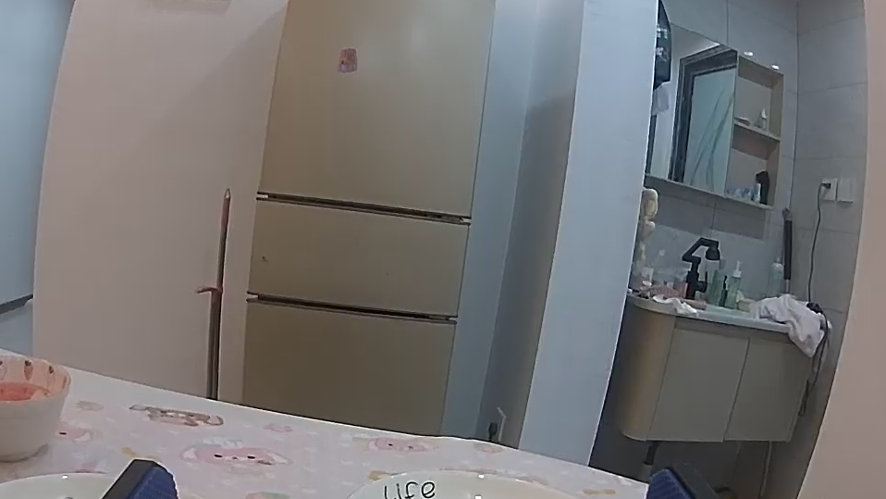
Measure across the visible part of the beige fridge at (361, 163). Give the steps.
Actual size ≈ 51.3 cm
Edge pixels: (264, 151), (473, 178)
Size in the image = √((473 - 264)² + (178 - 151)²) = 211 px
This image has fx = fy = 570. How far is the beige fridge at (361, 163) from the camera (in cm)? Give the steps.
Distance from the camera = focal length × actual size / size in the image = 570 × 51.3 / 211 = 138.6 cm
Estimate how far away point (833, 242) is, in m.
1.737
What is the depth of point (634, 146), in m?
1.469
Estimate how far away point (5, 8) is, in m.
2.439
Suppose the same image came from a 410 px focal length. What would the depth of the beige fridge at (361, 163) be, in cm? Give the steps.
Distance from the camera = focal length × actual size / size in the image = 410 × 51.3 / 211 = 99.7 cm
